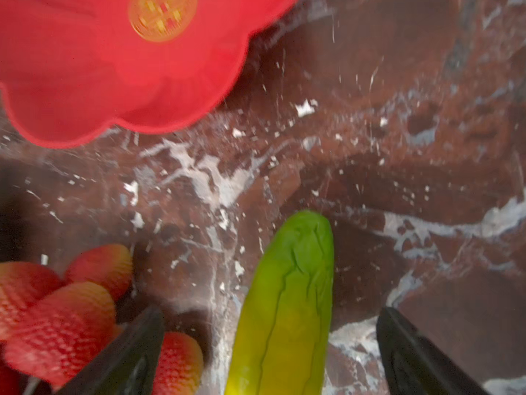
Projected onto the approach axis, the distance from the fingertips to the gold emblem near x=163, y=4 comes to 18.2cm.
For the jaws to reach the fruit bowl near x=104, y=41, they need to travel 13.5cm to the left, 8.9cm up and 17.5cm forward.
The lateral move that lines the hand up with the gold emblem near x=163, y=4 is 8.3cm to the left.
